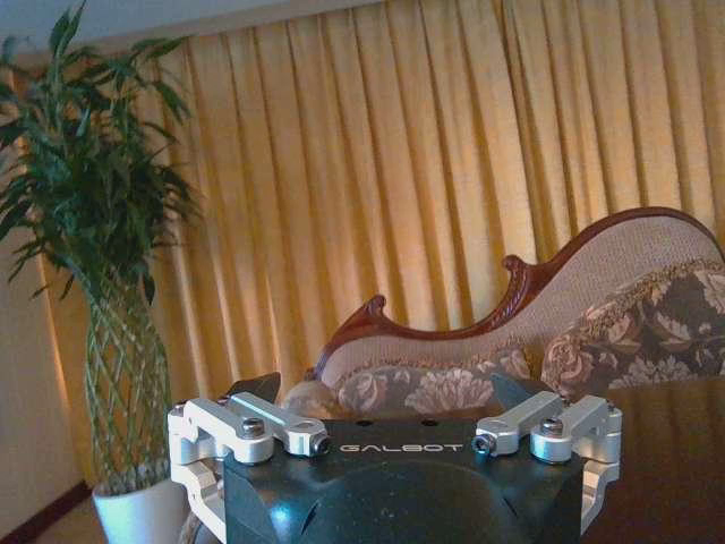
- More than 0.23 m between the camera and pixel (677, 487)? True or false?
- True.
- Next, the distance between pixel (436, 127) and pixel (95, 421).
- Roughly 2.0 m.
- I'm wondering how far pixel (677, 487) is from pixel (373, 25).
- Roughly 2.5 m.
- Tell me the distance between pixel (428, 105) and pixel (489, 98).
- Roughly 0.3 m.
- Estimate depth: pixel (204, 59).
- Roughly 2.4 m.
- Estimate depth: pixel (373, 25).
- Roughly 2.3 m.
